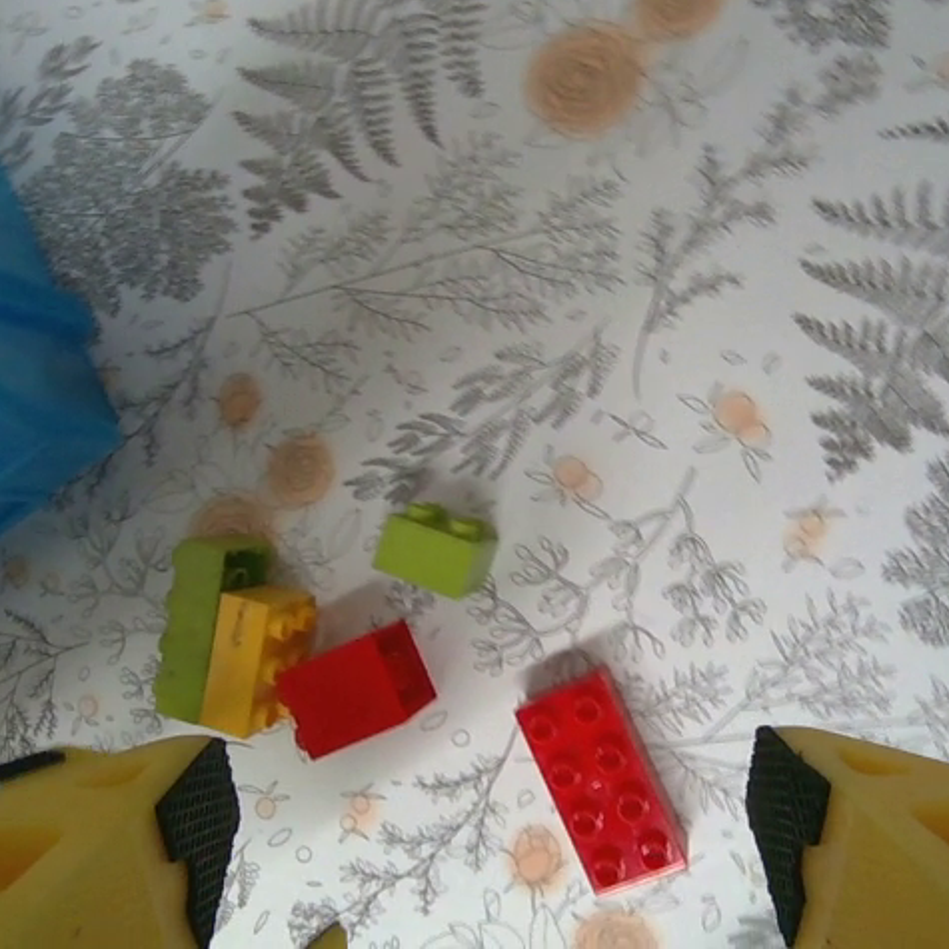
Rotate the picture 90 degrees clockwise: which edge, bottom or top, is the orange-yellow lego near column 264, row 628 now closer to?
Top.
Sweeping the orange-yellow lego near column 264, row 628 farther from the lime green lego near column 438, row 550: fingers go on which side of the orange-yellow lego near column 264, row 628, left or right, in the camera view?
Right.
